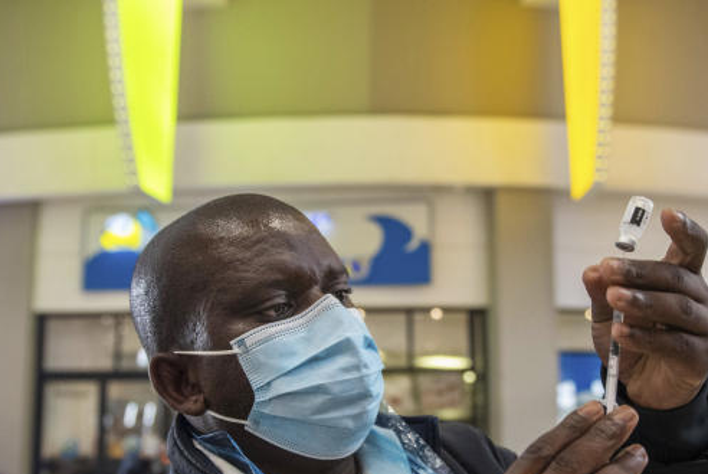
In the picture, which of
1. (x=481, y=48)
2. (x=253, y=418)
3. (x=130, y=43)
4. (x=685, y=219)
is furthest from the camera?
(x=481, y=48)

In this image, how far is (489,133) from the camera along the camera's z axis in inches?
403

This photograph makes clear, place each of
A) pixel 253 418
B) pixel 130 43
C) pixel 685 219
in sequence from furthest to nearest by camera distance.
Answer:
1. pixel 130 43
2. pixel 253 418
3. pixel 685 219

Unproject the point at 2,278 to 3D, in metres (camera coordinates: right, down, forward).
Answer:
(-4.50, 0.55, 11.07)

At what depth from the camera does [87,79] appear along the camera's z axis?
11110 millimetres

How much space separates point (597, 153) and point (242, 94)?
4532mm

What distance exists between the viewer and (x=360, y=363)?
1.35m

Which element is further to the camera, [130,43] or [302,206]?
[302,206]

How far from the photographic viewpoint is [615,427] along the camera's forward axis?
737 millimetres

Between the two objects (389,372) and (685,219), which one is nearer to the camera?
(685,219)

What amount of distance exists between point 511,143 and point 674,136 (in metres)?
2.05

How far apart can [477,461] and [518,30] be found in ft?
32.6

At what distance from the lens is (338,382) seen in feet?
4.30

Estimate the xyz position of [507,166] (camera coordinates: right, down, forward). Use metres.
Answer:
(1.84, -0.83, 10.17)

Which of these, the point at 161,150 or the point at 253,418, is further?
the point at 161,150

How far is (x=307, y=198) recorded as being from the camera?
10.6 m

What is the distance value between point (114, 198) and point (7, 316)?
2058 mm

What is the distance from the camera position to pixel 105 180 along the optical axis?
10.6m

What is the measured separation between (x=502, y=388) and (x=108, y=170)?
17.9 ft

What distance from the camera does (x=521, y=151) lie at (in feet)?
33.5

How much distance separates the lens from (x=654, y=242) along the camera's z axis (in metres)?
9.48

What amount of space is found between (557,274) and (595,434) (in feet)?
32.2

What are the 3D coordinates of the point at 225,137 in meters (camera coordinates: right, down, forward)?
(-1.55, -1.18, 10.47)
